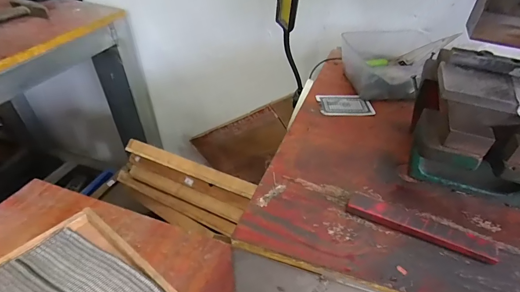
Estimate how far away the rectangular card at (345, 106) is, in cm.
51.4
